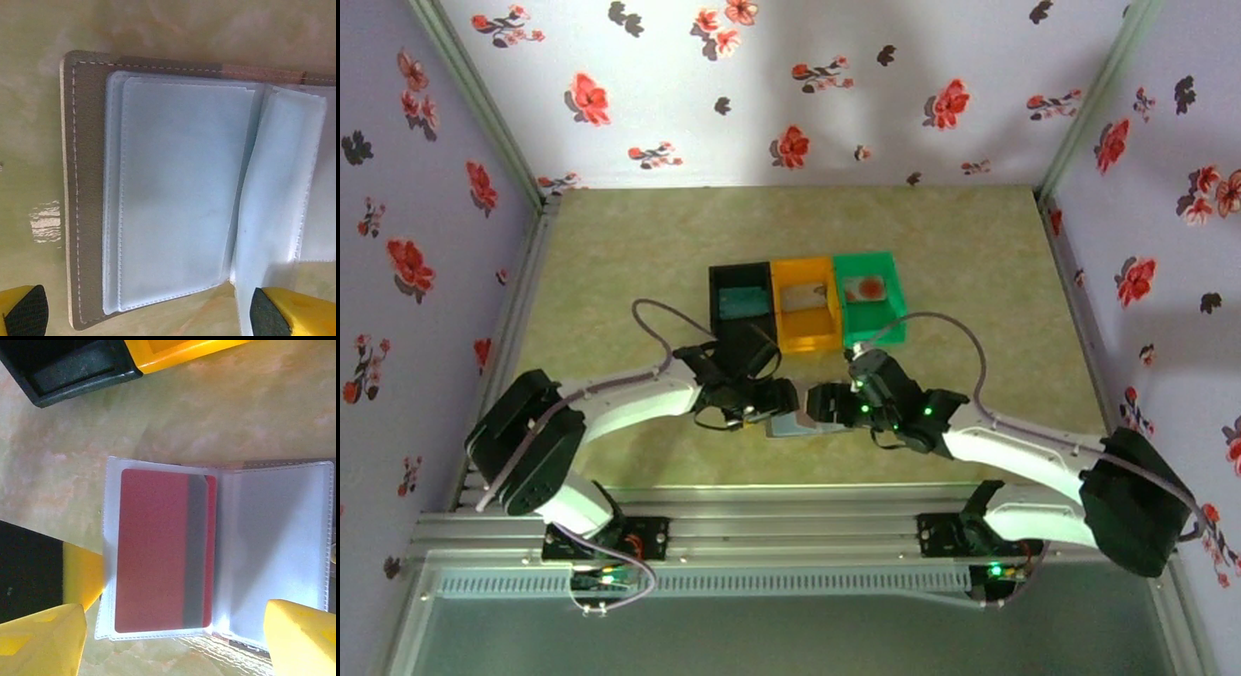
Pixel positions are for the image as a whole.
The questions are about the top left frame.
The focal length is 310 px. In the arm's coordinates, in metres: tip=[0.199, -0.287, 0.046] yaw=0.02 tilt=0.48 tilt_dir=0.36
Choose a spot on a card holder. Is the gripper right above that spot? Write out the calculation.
Card holder: pixel (87, 195)
Where the gripper would land: (120, 244)
Offset right in the image ≈ -0.011 m
Offset up in the image ≈ 0.021 m
Image right, in the arm's axes = (cos(yaw), sin(yaw)) = (cos(0.02), sin(0.02)) = (1.000, 0.020)
Image up, in the arm's axes = (-sin(yaw), cos(yaw)) = (-0.020, 1.000)
Move = offset right × image right + offset up × image up = -0.011 × (1.000, 0.020) + 0.021 × (-0.020, 1.000) = (-0.011, 0.021) m
Goal = tip + move = (0.199, -0.287) + (-0.011, 0.021) = (0.188, -0.266) m
Distance to move = √((-0.011)² + 0.021²) = 0.024 m
Lined up (within 0.02 m)? 0.024 ≥ 0.02, so no
